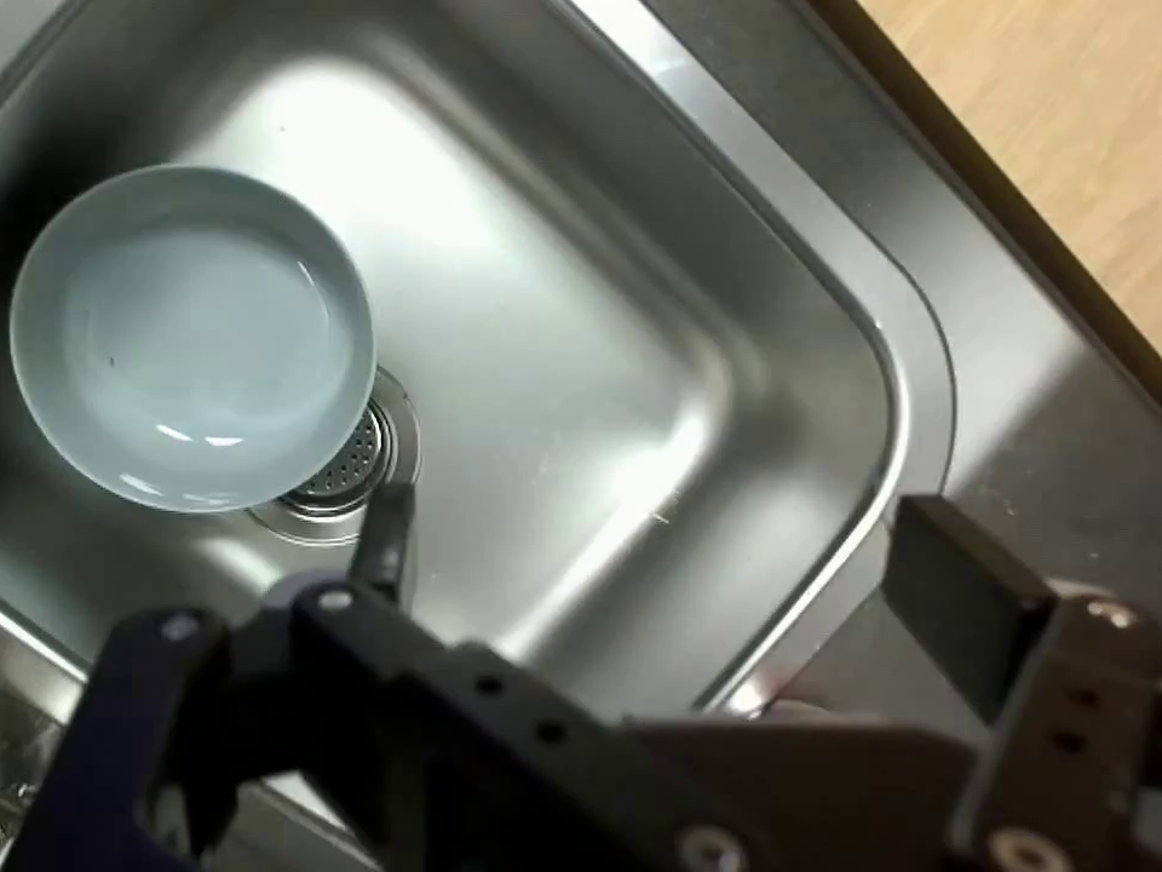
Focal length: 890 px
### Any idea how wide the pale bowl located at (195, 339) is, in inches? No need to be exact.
About 7 in.

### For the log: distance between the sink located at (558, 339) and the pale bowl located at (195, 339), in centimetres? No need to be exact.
About 22 cm.

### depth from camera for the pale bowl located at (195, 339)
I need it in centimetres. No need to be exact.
About 52 cm.

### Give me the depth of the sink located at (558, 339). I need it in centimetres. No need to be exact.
About 55 cm.

